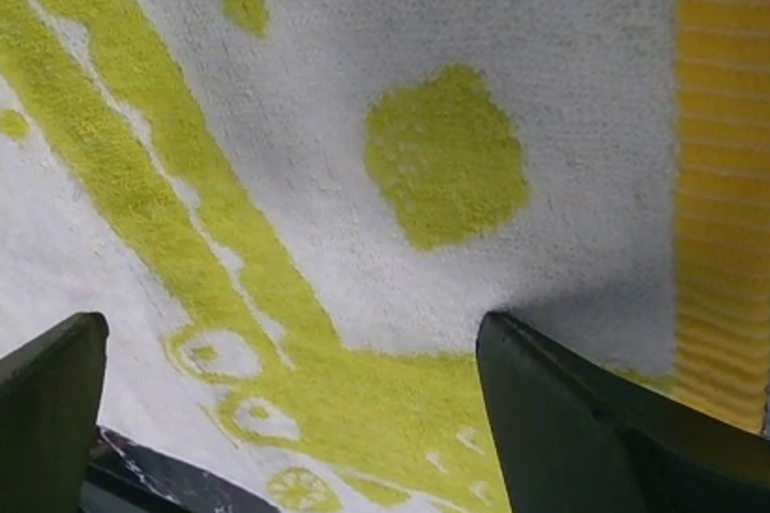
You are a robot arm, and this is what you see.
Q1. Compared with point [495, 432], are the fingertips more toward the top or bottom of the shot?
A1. top

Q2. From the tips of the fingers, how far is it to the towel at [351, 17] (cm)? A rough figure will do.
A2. 7 centimetres

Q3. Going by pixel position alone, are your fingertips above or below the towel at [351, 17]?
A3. below

